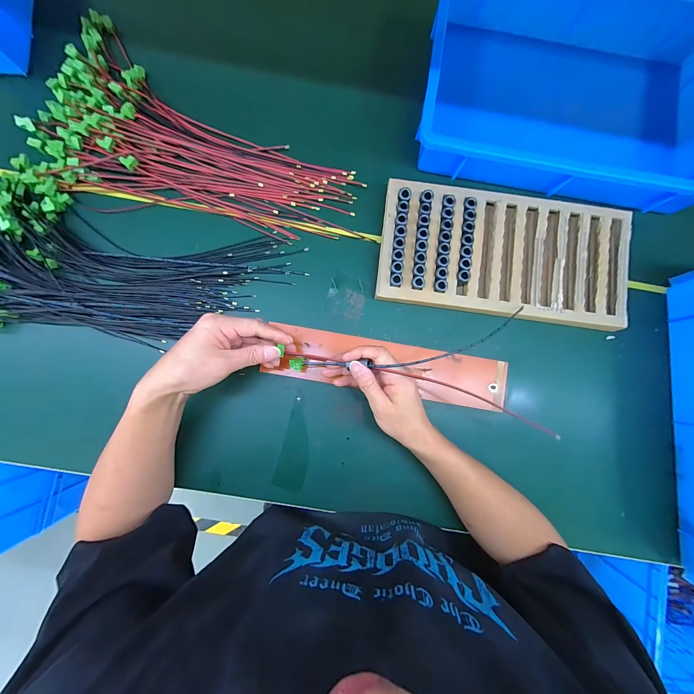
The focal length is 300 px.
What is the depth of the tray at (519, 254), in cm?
43.3
